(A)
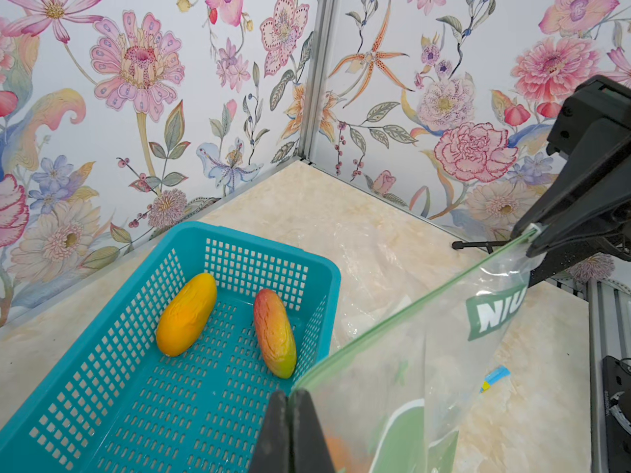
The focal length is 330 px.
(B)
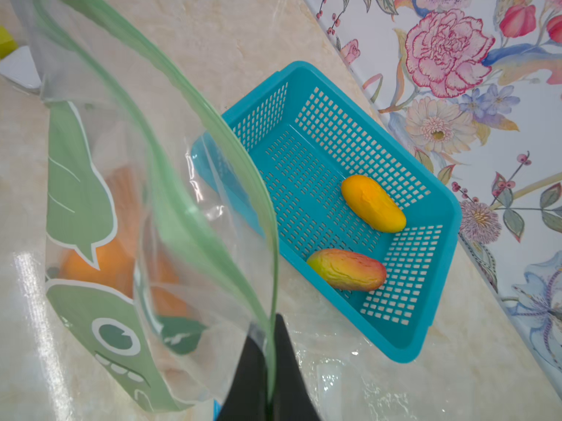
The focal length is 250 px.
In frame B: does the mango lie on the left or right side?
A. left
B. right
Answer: B.
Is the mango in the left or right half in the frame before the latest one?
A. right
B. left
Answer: B.
